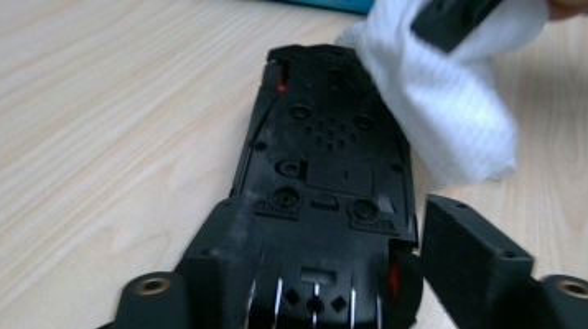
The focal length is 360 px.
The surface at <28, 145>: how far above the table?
About 0.0 centimeters.
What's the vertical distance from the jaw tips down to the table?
About 4.0 centimeters.
